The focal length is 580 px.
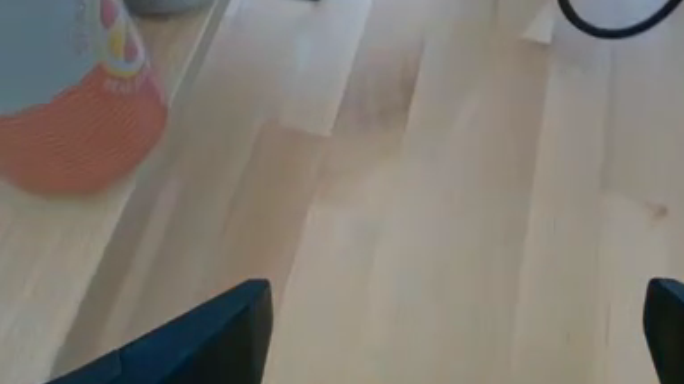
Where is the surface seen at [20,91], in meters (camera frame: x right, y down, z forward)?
(-0.087, -0.027, 0.166)

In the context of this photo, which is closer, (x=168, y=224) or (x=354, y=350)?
(x=354, y=350)

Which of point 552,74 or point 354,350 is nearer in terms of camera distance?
point 354,350

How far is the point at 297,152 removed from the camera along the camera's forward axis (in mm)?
389

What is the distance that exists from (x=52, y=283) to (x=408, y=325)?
0.656 feet

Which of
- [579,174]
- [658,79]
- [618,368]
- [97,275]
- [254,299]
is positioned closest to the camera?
[254,299]

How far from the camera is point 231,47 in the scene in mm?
424

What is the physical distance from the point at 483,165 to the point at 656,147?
0.424 feet

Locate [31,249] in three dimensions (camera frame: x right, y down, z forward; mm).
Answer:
(-107, 20, 210)

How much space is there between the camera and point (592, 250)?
0.361 meters

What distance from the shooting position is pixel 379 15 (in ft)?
1.437

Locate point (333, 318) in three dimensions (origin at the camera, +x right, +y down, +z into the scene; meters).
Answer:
(-0.004, 0.075, 0.344)

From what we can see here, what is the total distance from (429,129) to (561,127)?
0.095 metres

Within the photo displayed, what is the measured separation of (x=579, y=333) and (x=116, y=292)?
0.278 metres

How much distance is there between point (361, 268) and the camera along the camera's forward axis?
1.169ft

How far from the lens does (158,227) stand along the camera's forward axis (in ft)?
1.203

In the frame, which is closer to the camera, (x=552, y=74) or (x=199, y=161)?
(x=199, y=161)

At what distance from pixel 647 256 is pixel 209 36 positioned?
297mm

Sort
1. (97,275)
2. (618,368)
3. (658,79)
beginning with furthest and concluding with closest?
(658,79) > (618,368) > (97,275)

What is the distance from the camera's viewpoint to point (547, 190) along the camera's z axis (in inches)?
14.92

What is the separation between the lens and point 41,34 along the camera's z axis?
155 mm

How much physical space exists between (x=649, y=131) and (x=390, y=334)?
0.786 feet

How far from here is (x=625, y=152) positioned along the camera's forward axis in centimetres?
39.1
